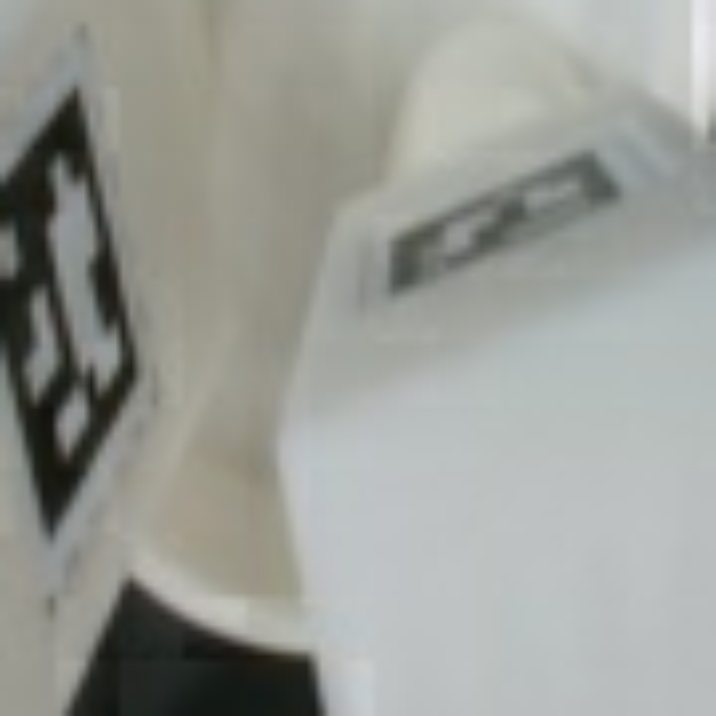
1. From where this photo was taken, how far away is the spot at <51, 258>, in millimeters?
126 mm
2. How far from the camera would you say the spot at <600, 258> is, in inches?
3.5 in
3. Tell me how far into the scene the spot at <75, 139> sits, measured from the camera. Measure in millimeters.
132 mm
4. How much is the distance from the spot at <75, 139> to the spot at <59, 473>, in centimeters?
2.0 cm
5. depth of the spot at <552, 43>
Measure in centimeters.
17.1 cm
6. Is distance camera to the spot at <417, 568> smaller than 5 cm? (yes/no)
no
